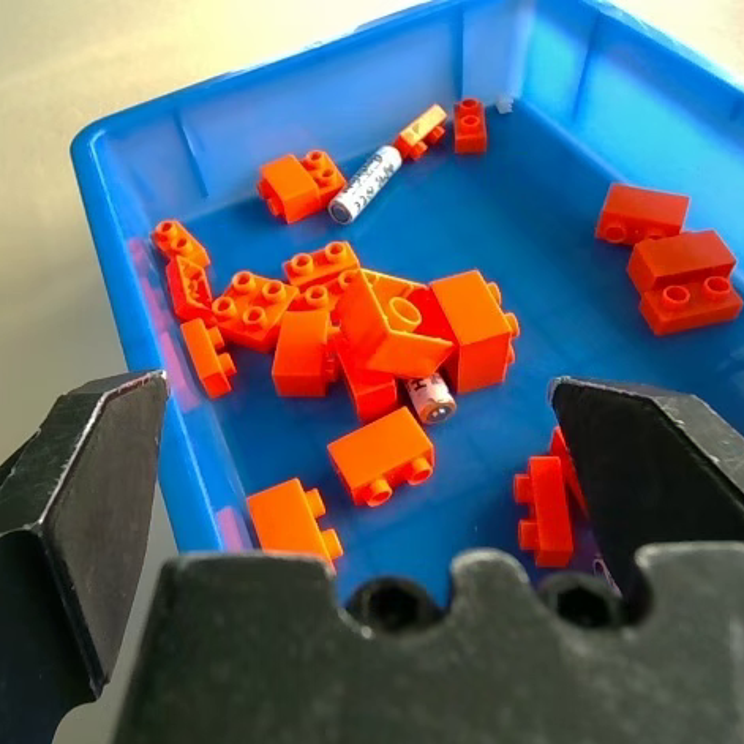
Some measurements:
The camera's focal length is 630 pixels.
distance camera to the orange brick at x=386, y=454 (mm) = 197
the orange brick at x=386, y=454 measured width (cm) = 2.1
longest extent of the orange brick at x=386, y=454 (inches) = 1.2
